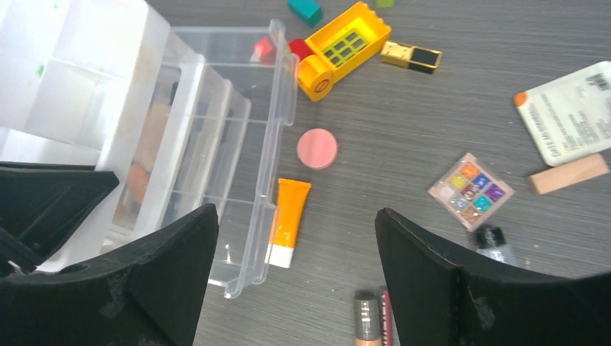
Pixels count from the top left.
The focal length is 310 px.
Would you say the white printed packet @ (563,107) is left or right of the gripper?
right
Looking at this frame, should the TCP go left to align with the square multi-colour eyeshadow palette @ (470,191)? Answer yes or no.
No.
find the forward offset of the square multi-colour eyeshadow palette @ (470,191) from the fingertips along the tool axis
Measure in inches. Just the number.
5.8
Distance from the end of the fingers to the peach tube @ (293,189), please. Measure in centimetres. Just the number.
28.2
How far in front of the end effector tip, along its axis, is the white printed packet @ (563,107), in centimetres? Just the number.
22.3
